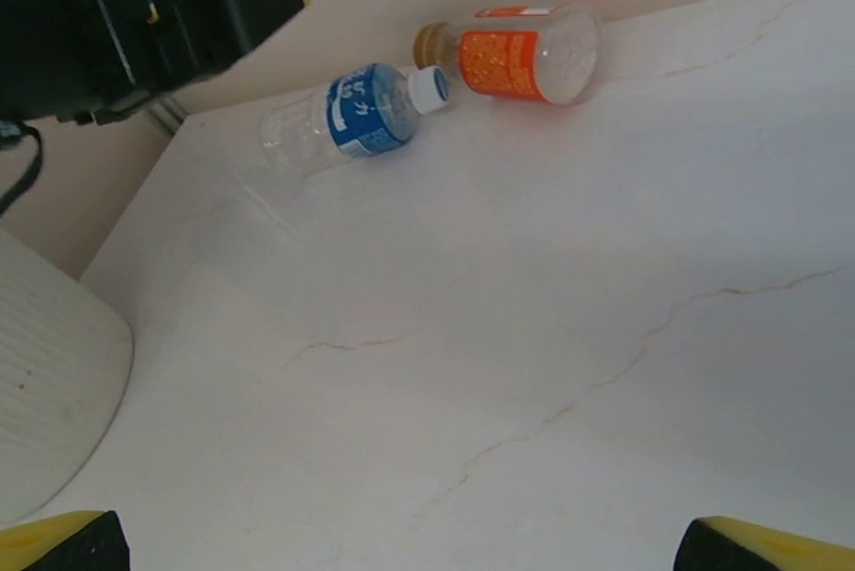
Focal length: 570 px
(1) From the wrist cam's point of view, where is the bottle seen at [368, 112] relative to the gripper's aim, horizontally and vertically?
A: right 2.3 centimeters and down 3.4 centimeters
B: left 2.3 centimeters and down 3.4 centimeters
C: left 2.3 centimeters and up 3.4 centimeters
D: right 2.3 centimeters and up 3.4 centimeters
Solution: C: left 2.3 centimeters and up 3.4 centimeters
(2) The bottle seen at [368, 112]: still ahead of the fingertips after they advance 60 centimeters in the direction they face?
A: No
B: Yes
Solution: A: No
